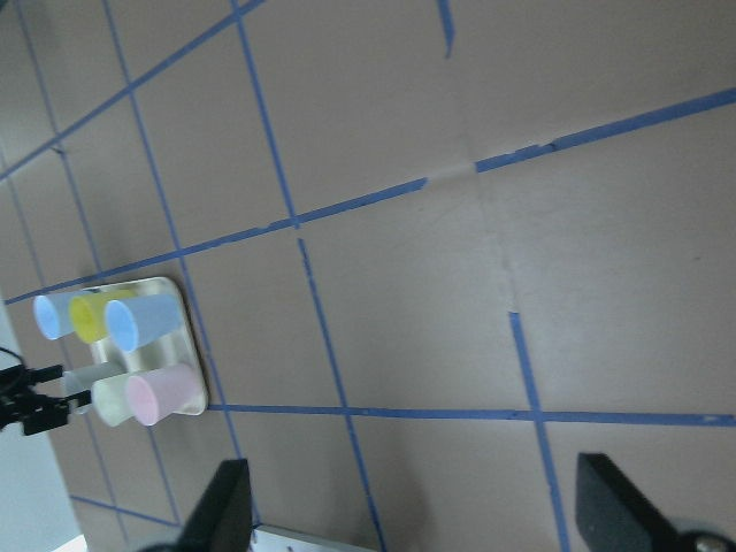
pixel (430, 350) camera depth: 555mm.
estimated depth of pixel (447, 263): 520mm.
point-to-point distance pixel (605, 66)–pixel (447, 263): 216mm.
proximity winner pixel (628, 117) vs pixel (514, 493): Pixel (628, 117).
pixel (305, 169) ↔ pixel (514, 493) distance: 408mm.
